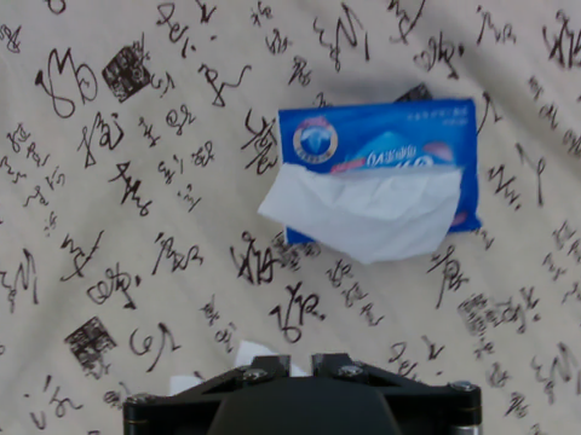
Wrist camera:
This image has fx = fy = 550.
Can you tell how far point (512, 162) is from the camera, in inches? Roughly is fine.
16 inches

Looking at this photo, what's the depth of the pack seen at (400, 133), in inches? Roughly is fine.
14 inches

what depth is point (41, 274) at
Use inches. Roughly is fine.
16 inches

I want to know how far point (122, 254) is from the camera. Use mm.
416 millimetres

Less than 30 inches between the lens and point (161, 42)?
yes

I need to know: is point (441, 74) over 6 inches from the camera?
yes

